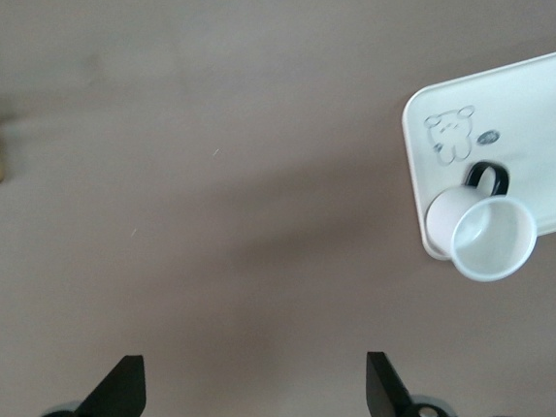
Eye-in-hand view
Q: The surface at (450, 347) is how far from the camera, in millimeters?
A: 528
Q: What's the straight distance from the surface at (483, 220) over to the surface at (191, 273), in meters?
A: 0.387
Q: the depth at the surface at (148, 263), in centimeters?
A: 48.3
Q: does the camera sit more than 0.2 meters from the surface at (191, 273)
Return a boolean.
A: True
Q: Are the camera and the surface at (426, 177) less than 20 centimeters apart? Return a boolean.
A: False
